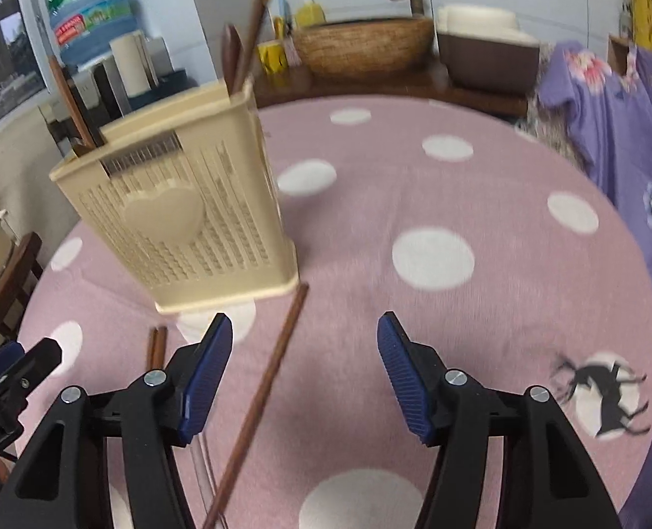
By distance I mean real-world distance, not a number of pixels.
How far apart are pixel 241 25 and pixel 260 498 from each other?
1098mm

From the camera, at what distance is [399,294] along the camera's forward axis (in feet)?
0.741

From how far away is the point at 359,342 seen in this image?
0.671ft

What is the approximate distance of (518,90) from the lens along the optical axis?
18.03 inches

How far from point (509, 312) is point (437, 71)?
2.271ft

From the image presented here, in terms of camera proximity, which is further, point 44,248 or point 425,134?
point 44,248

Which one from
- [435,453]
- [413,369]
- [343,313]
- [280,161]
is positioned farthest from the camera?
[280,161]

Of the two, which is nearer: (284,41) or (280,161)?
(280,161)

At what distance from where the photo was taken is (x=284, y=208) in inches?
12.58

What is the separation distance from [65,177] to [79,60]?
822 millimetres

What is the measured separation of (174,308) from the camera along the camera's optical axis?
24.0 cm

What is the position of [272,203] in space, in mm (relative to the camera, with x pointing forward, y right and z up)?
(189, -34, 39)

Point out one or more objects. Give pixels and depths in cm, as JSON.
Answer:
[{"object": "woven basin", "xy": [363, 44], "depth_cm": 52.9}, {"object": "single chopstick", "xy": [261, 401], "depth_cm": 18.0}]

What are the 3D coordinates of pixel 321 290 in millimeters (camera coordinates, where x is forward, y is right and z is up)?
(240, -3, -20)

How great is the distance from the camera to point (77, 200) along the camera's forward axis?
145 millimetres

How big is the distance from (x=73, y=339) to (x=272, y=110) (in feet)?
1.759

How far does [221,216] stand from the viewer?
0.586 ft

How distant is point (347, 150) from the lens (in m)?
0.387
